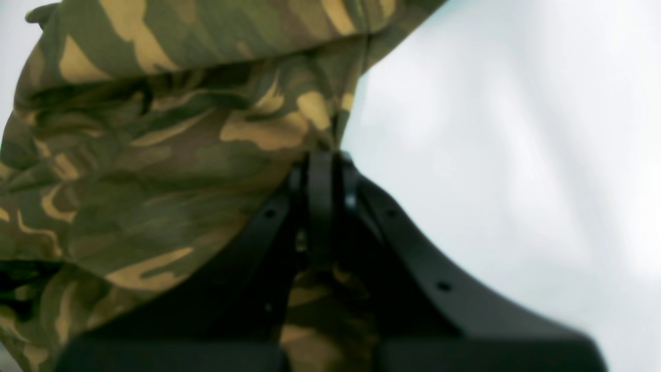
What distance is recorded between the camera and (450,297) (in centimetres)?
5.7

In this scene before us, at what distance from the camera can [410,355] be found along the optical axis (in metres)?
0.04

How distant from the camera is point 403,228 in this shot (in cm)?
7.7

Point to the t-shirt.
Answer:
[155, 155]

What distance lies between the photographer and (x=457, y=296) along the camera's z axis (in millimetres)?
57

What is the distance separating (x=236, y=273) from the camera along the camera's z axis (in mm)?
64

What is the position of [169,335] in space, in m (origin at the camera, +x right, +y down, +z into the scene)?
(-0.028, 0.025, 0.048)

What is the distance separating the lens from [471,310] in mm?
53

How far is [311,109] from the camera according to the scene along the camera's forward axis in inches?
4.88

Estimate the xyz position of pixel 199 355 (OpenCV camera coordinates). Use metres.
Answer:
(-0.018, 0.023, 0.039)

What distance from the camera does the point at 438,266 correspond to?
0.213 ft
